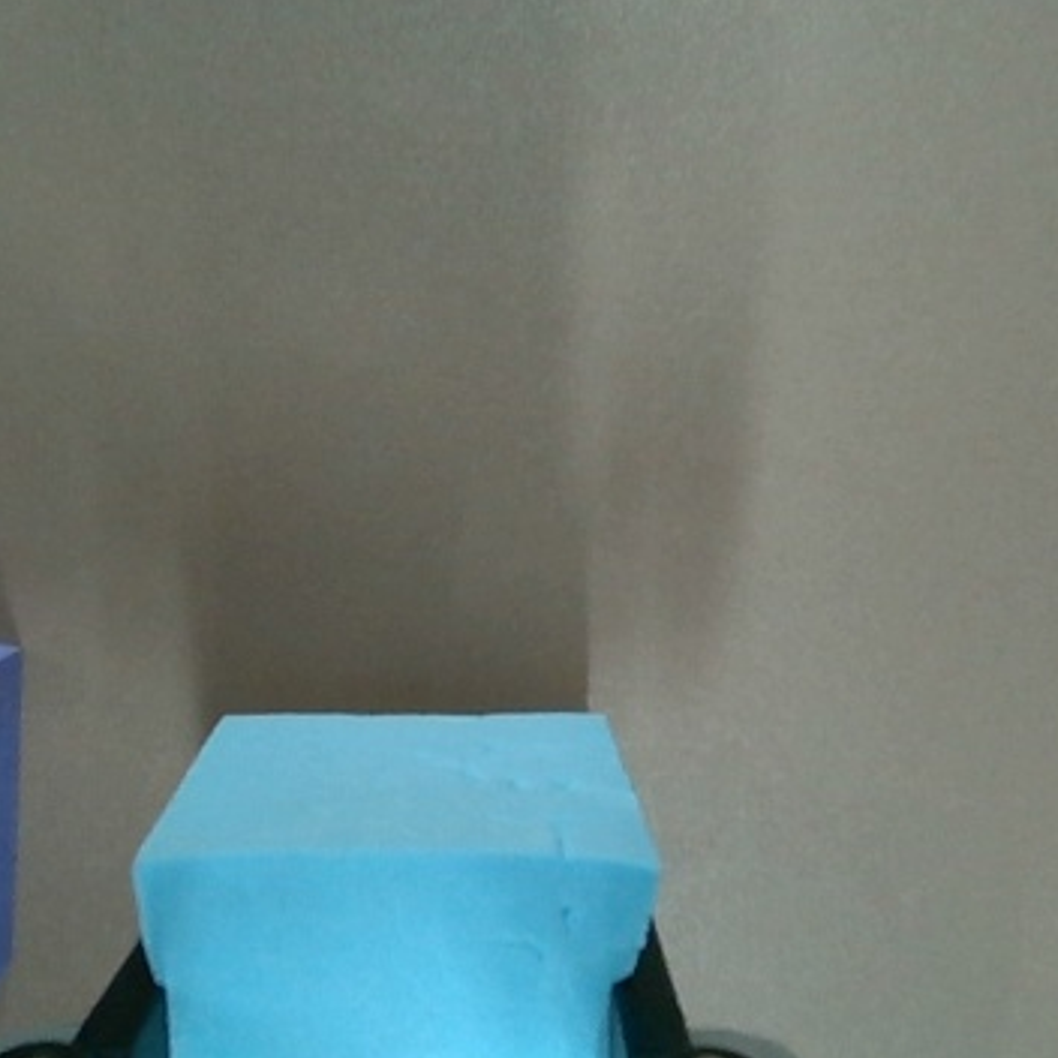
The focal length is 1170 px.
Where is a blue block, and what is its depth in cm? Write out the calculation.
Pixel: (395, 906)
Opposite edges: (169, 997), (608, 997)
Span in pixels = 608 − 169 = 439 px
True span ≈ 5.2 cm
Depth = focal length × true span / span in pixels = 1170 × 5.2 / 439 = 13.9 cm
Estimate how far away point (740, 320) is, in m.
0.192
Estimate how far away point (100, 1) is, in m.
0.185
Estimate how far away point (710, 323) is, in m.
0.192
